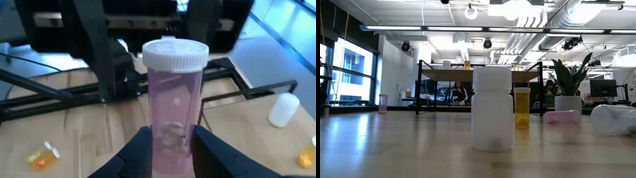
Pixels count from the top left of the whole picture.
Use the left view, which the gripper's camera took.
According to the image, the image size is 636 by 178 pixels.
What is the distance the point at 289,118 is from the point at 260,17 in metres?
2.64

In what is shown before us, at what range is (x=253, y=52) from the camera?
7.185 feet

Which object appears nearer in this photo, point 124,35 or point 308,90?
point 124,35

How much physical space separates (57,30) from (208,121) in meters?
0.32

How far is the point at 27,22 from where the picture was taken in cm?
15.8

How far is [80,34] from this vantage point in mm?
160

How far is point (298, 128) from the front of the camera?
396 millimetres

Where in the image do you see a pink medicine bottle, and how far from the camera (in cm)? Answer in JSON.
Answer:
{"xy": [174, 104], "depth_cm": 9.4}

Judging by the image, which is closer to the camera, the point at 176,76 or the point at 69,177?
the point at 176,76

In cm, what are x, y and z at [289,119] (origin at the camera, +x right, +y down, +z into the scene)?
(23.5, 5.5, 38.7)

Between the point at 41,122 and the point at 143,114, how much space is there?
0.30 m

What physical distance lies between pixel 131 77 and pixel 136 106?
93mm

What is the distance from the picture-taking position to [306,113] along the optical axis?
0.42 metres

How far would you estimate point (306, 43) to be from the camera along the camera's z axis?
2.26m

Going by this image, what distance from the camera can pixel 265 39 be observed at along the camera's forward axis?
2335 mm

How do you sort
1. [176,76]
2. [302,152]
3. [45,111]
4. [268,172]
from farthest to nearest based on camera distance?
[45,111] → [302,152] → [176,76] → [268,172]

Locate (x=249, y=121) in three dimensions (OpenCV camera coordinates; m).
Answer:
(0.173, 0.061, 0.409)

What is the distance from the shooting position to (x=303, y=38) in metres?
2.33
